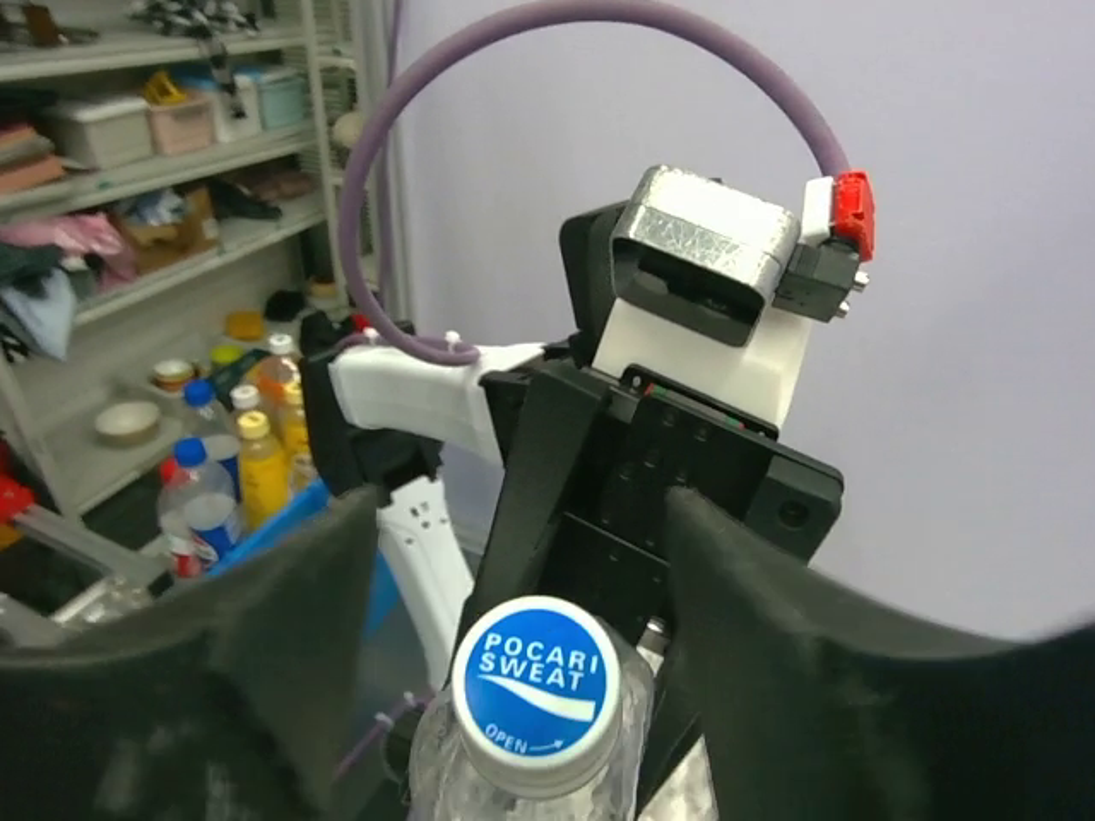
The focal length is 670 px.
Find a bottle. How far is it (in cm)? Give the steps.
Pixel: (264, 469)
Edge pixels: (258, 412), (268, 517)
Apparent size = sqrt((268 - 258)^2 + (517 - 412)^2) = 105 px
Actual size: about 13.1 cm
Depth = focal length * actual size / apparent size = 670 * 13.1 / 105 = 83.6 cm
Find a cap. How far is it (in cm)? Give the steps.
Pixel: (538, 662)
Edge pixels: (454, 696), (620, 696)
Apparent size = 620 - 454 = 166 px
Actual size: about 2.8 cm
Depth = focal length * actual size / apparent size = 670 * 2.8 / 166 = 11.3 cm
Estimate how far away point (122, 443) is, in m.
2.158
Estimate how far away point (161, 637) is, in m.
0.072
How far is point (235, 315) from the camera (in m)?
2.661
